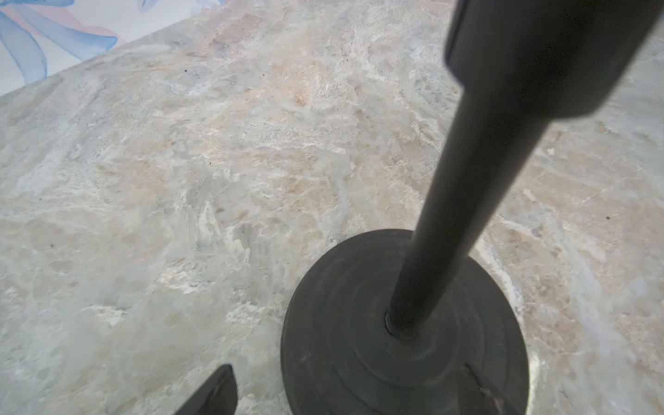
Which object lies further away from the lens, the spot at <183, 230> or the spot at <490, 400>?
The spot at <183, 230> is the more distant one.
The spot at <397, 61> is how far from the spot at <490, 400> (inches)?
My estimate is 12.7 inches.
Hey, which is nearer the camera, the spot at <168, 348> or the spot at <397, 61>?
the spot at <168, 348>
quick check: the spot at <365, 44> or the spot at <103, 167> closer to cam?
The spot at <103, 167> is in front.
